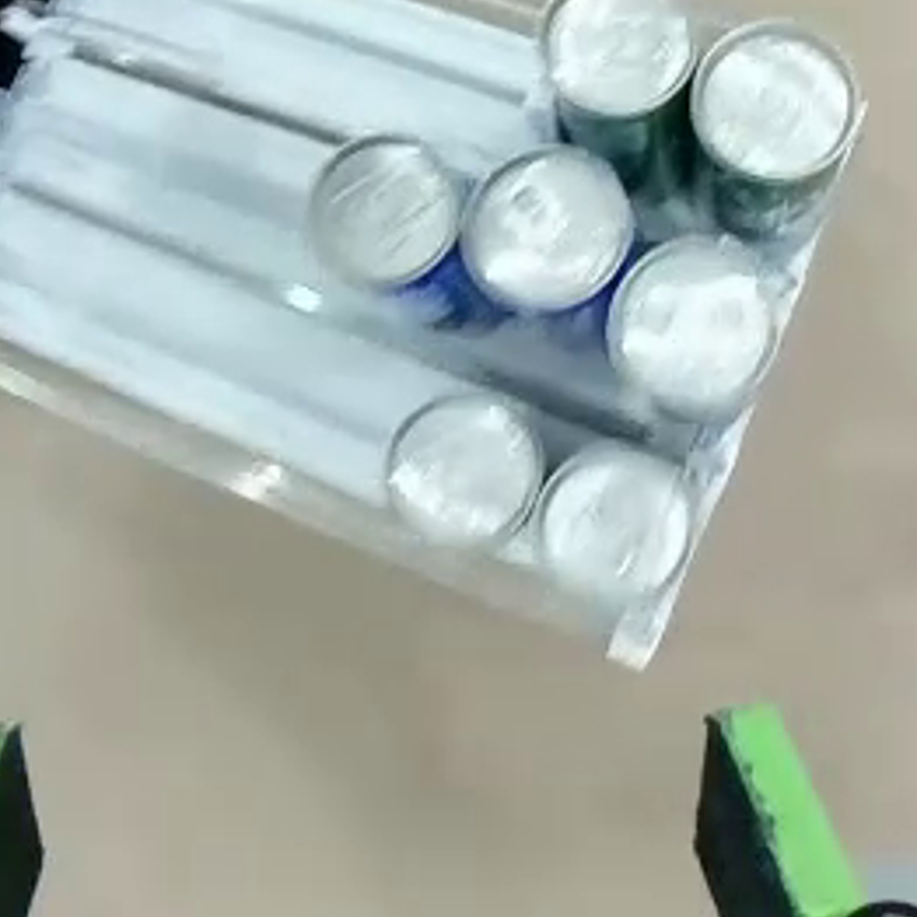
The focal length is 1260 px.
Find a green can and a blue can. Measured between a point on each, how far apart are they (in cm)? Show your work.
Green can: at (617, 40), depth: about 38.8 cm
Blue can: at (383, 197), depth: about 40.5 cm
Offset in the image plane: about 8.9 cm
Depth offset = 40.5 - 38.8 = 1.7 cm
Total distance = sqrt(offset in the image plane^2 + depth offset^2) = sqrt(8.9^2 + 1.7^2) = 9.1 cm
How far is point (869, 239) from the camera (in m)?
0.496
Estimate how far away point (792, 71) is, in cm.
37.2
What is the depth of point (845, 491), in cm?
48.8
